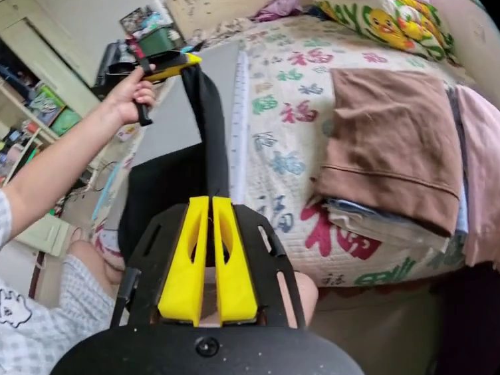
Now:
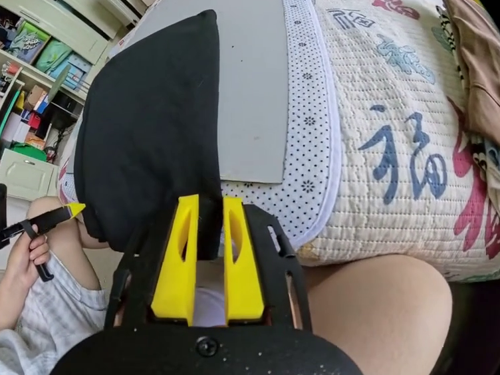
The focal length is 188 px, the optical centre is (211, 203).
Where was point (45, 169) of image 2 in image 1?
[54, 223]
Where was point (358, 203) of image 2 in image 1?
hidden
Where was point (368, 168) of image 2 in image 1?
hidden
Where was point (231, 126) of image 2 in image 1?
hidden
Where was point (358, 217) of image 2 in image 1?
hidden
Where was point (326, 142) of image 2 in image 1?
hidden
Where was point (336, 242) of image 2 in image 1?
hidden
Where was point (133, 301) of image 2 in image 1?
on the gripper
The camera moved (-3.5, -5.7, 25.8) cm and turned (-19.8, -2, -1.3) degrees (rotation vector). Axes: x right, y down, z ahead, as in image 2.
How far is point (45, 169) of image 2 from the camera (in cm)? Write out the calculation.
In image 1: (54, 223)
Lens distortion: too large to triangulate
Depth ≈ 138.0 cm
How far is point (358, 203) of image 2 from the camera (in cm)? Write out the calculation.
In image 1: hidden, so can't triangulate
Depth ≈ 13.0 cm
